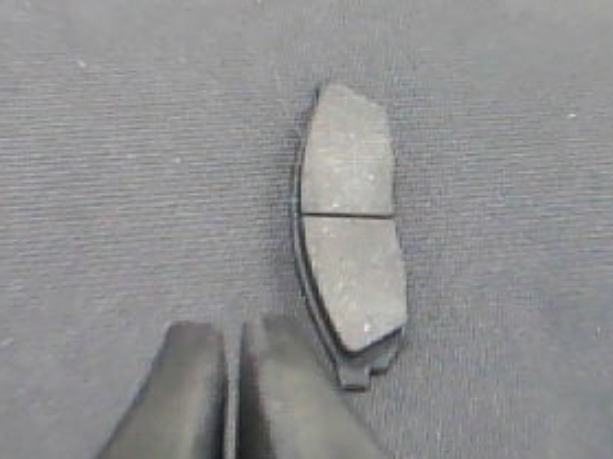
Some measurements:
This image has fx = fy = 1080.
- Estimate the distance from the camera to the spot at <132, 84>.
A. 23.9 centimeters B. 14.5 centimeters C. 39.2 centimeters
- C
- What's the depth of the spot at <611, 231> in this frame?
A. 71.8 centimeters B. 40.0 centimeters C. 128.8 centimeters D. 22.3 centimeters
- B
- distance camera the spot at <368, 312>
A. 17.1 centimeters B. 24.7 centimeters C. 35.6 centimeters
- C
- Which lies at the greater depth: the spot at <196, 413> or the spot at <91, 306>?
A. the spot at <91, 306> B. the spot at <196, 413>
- A
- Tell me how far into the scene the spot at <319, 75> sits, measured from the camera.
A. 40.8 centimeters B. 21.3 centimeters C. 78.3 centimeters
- A
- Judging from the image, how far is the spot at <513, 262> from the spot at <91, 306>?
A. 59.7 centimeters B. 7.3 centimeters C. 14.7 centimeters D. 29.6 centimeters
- C
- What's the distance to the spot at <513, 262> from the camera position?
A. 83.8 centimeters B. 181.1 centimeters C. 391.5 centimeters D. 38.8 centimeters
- D
